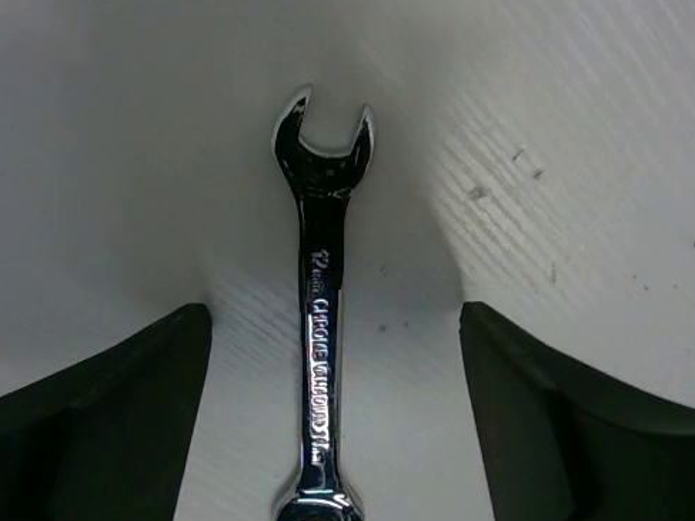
**Question:** distance from fingertips to the thin silver wrench @ (320,344)?
**Answer:** 1.0 cm.

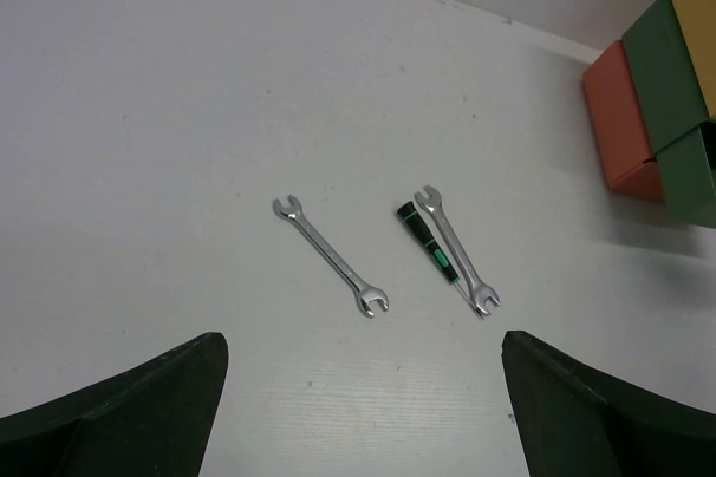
**Question:** distance from fingertips to the wrenches @ (331,255)?
**Answer:** 26.9 cm.

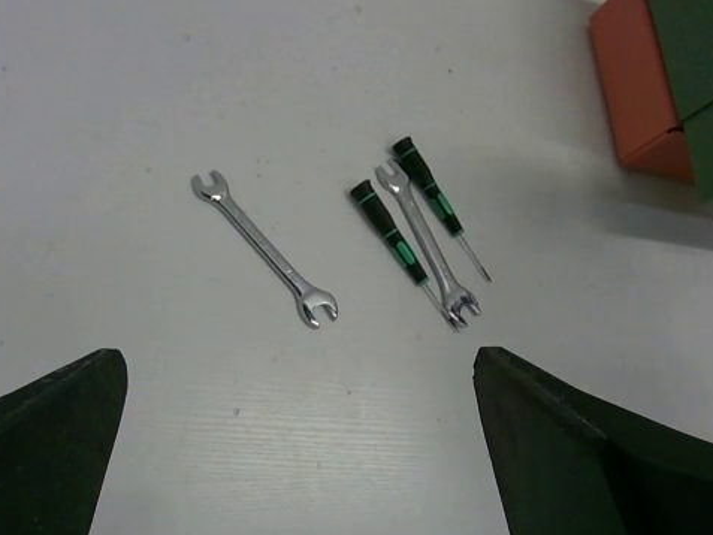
**Question:** distance from fingertips to the lone wrench @ (265,248)?
**Answer:** 28.4 cm.

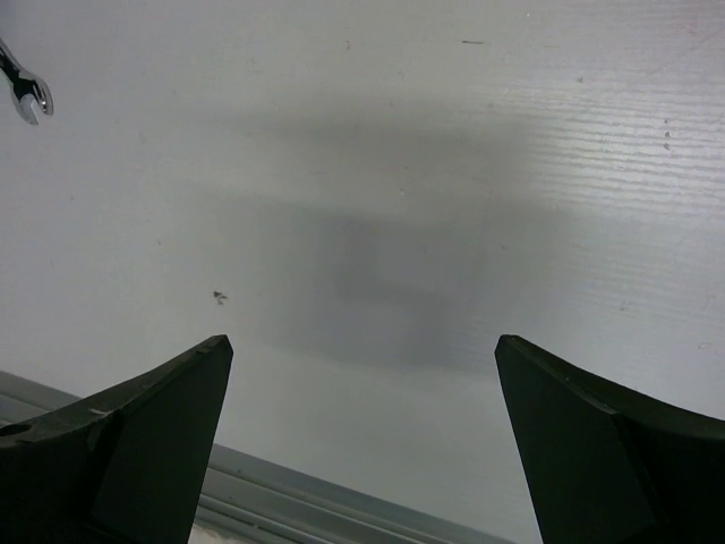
**Question:** distance from fingertips to the metal rail @ (340,499)?
**Answer:** 18.8 cm.

